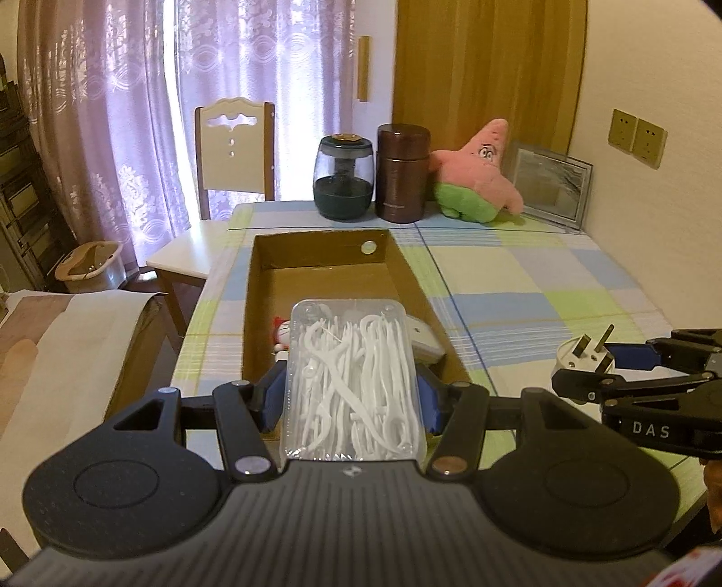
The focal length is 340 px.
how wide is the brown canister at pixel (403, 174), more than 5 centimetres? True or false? True
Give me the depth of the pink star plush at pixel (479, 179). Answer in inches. 24.5
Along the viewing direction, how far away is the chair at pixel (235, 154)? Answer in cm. 120.6
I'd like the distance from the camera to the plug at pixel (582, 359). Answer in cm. 18.6
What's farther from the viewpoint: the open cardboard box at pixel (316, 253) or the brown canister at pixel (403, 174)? brown canister
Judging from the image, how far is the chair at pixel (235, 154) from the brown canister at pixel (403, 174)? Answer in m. 0.858
